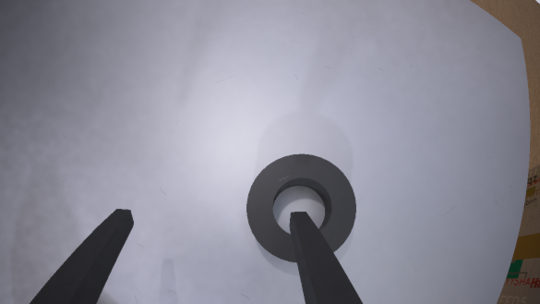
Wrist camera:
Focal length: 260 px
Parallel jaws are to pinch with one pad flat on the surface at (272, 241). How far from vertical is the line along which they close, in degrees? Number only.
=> 0
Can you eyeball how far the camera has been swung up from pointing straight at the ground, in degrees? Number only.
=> 20
